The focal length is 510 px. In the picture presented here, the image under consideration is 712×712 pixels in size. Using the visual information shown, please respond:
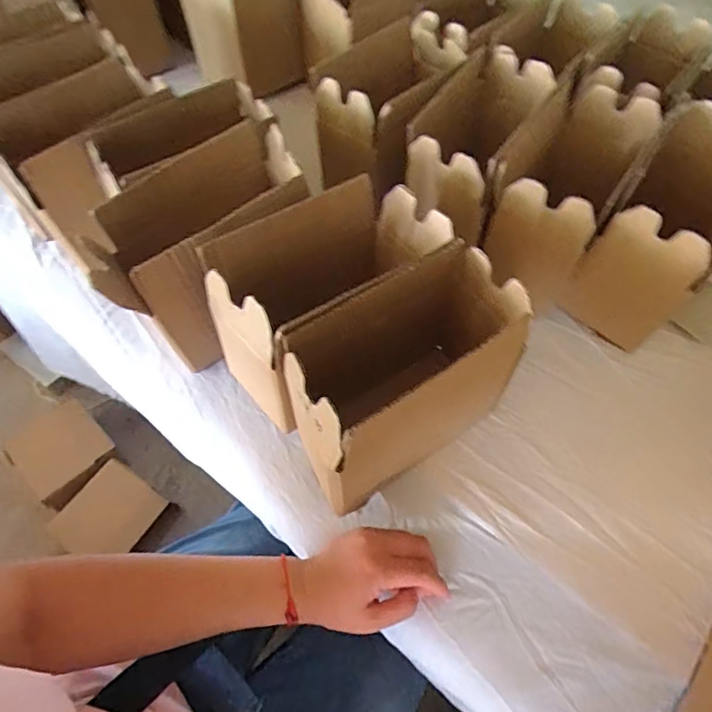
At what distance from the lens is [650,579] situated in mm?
444

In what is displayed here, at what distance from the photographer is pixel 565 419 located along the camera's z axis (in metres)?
0.537

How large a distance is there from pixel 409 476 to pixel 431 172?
31.5 cm

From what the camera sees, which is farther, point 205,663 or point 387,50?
point 387,50

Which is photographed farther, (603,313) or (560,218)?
(603,313)

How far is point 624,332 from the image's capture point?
0.558m

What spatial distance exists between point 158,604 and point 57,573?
3.02 inches

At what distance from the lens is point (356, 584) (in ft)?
1.352

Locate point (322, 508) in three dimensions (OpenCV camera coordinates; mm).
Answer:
(-32, 146, 491)

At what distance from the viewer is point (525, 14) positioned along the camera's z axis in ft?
2.229

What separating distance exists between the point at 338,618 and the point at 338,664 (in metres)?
0.140

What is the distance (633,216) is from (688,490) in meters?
0.270

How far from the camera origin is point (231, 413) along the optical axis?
554 mm

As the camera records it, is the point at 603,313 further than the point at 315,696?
Yes

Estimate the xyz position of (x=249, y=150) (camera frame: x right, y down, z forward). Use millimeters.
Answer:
(-116, -225, 557)

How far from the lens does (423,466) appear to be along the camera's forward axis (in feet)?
1.648

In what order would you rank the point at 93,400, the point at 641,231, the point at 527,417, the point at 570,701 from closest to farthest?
the point at 570,701 → the point at 641,231 → the point at 527,417 → the point at 93,400

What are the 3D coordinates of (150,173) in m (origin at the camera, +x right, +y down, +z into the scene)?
(-0.198, -0.176, 0.492)

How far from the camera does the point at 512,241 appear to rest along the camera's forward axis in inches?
21.41

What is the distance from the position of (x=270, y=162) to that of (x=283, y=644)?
20.81 inches

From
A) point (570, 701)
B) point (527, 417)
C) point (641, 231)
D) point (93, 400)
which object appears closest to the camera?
point (570, 701)

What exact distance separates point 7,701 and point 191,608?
0.174 metres

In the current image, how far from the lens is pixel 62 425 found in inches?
50.51
